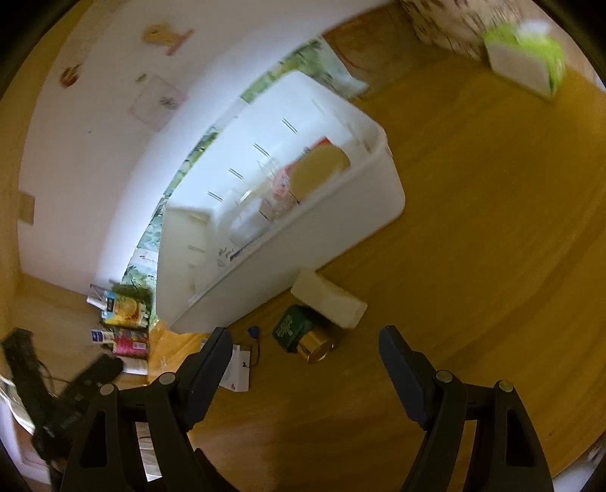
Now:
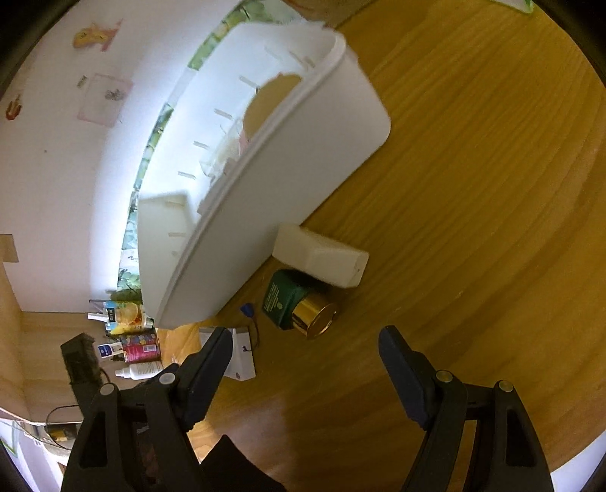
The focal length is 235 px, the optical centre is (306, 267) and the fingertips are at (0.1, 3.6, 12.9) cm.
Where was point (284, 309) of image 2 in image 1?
[293, 336]
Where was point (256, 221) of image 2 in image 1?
[283, 262]
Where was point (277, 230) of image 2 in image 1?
[298, 273]
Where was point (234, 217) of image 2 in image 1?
[267, 256]
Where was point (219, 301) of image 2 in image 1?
[229, 319]
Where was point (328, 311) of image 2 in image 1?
[328, 344]
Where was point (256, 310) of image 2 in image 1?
[261, 333]
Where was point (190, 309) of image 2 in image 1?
[201, 321]
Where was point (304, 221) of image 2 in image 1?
[319, 269]
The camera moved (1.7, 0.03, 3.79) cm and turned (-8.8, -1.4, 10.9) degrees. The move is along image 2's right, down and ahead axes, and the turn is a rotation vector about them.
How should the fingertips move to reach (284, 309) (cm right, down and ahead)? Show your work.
Same point in image 1: (293, 336)
Lens distortion: small
With the camera's turn undone = (293, 336) rotated by (8.8, 1.4, -10.9) degrees = (309, 299)
Disparity in x = 309 - 284 = 25 px
Pixels from centre = 309 - 306 = 3 px
Depth = (focal length * move right - pixels from centre * move ahead) / disparity = (235 * 1.7 - 3 * 3.79) / 25 = (399.5 - 11.37) / 25 = 388.13 / 25 = 15.5 cm
Right of the camera = (x - centre x) * depth / focal length = (284 - 306) * 15.5 / 235 = -1.5 cm
Down from the camera = (y - centre y) * depth / focal length = (309 - 267) * 15.5 / 235 = 2.8 cm
Offset = (right, down, depth) - fingertips = (-1.5, 2.8, 15.5) - (0.1, 3.6, 12.9) = (-1.6, -0.8, 2.6) cm
If I closed now, would that point be between the fingertips? no
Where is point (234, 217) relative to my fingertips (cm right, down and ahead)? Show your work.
Same point in image 1: (267, 256)
Lens distortion: too large to triangulate
Depth ≈ 14.0 cm
Right of the camera ≈ -4.6 cm
Down from the camera ≈ -3.1 cm
Offset = (right, down, depth) - fingertips = (-4.6, -3.1, 14.0) - (0.1, 3.6, 12.9) = (-4.7, -6.7, 1.1) cm
If I closed now, would that point be between the fingertips? no
